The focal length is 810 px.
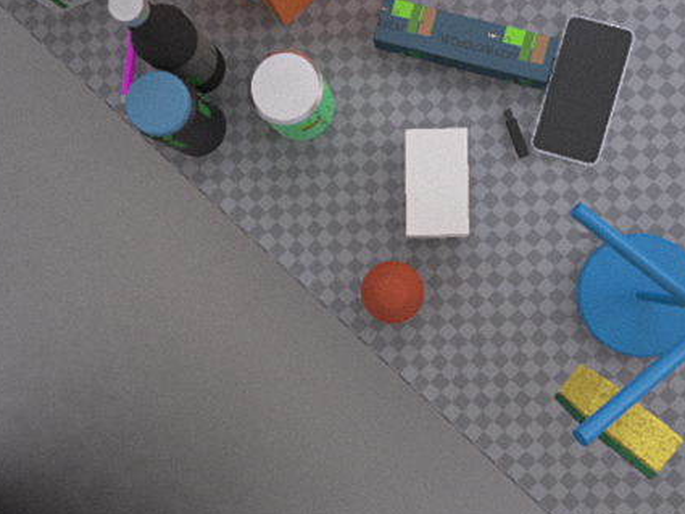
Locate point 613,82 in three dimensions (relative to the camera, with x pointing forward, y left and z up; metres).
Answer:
(0.852, -0.286, 0.184)

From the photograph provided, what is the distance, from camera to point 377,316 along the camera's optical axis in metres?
0.83

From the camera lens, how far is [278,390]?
1662 millimetres

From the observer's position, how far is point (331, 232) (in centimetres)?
88.8

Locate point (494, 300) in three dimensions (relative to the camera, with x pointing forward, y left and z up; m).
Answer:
(0.871, -0.161, -0.046)

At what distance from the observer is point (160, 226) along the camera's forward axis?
5.537ft

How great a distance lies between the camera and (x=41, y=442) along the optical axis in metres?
1.71

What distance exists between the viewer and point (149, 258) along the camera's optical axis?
5.543 feet

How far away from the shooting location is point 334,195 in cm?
88.8

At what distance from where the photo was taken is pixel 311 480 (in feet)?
5.43

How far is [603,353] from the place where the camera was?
860mm
